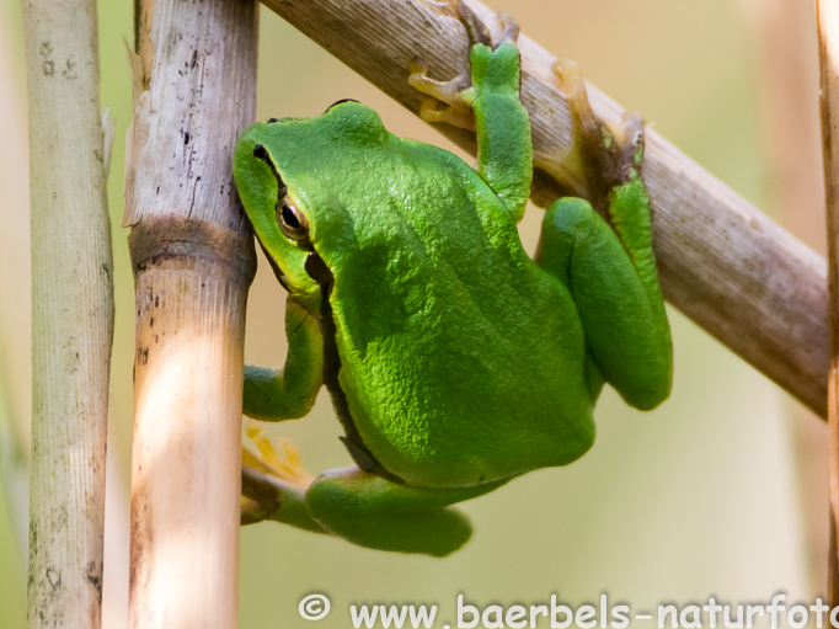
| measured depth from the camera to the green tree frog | 8.3cm |
